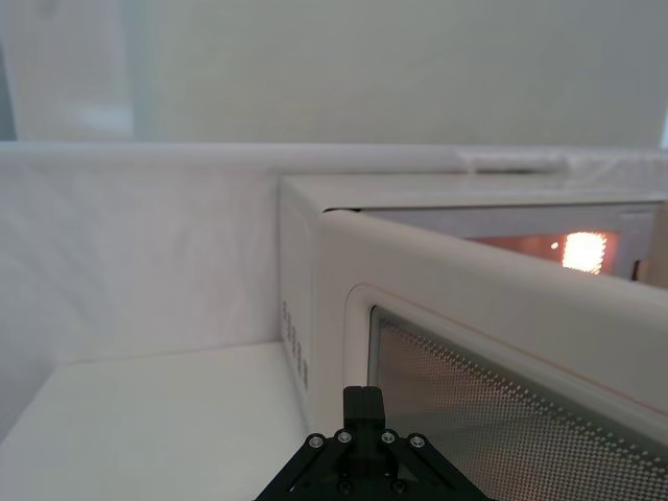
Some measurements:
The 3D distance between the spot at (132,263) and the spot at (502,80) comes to 672 mm.
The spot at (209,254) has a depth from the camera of 569 mm.
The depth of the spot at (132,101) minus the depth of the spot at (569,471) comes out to 389 mm.
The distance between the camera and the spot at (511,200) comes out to 351 mm.
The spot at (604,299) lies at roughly 166 mm from the camera.
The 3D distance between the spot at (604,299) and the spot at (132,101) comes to 619 mm.
